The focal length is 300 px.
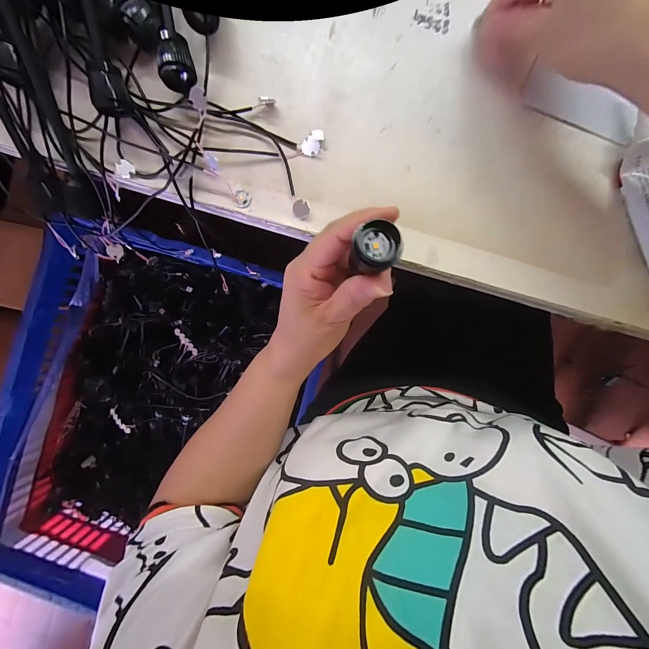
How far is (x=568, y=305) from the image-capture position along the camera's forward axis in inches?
9.50

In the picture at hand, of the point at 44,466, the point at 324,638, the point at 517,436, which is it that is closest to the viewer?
the point at 324,638

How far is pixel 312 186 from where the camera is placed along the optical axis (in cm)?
25.1

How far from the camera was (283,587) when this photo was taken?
15.6cm

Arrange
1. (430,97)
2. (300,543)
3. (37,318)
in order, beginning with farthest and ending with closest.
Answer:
(37,318), (430,97), (300,543)

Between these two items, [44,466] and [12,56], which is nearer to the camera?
[12,56]

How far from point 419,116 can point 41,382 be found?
2.990 ft

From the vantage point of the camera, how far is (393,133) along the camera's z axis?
24.6 cm

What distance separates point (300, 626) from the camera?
0.473 ft

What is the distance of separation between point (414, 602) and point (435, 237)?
24.1cm

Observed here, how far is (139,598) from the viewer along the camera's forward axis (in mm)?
187

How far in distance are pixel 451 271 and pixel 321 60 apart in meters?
0.211

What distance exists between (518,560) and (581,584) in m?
0.026

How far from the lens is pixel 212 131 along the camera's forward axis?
10.14 inches

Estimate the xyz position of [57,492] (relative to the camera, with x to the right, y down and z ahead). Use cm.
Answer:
(-73.3, 46.1, 80.9)

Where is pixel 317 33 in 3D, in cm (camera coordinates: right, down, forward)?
(-0.6, -24.6, 25.0)

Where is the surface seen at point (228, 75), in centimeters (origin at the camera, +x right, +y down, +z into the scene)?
(-8.3, -21.5, 25.5)

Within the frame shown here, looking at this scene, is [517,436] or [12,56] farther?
[12,56]

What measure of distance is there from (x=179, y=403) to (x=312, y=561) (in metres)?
0.665

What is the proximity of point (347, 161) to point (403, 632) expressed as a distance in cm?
30.8

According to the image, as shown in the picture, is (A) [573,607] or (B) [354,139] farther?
(B) [354,139]

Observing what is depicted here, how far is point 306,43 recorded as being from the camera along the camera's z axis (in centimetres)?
25.2

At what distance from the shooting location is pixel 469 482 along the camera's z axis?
0.199 m
